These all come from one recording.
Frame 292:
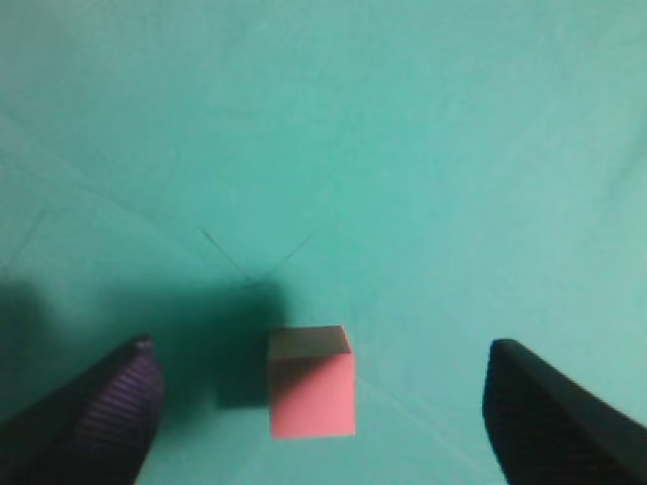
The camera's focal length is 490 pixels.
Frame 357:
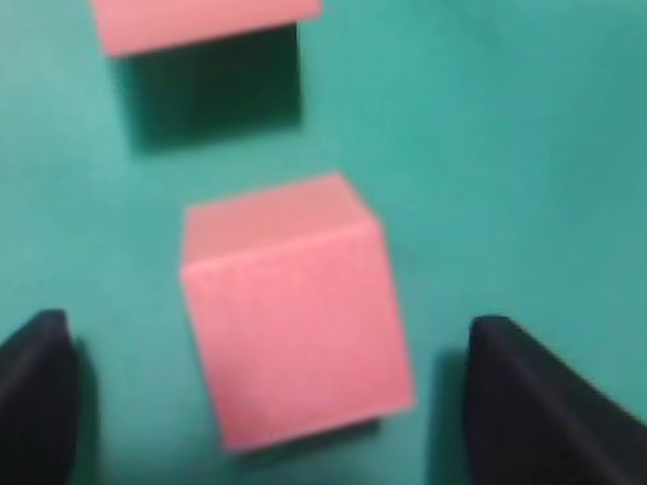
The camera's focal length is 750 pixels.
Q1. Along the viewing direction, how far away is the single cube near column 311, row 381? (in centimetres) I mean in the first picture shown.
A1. I'd say 17.4 centimeters.

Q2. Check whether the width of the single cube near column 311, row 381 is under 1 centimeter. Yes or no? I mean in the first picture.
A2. No

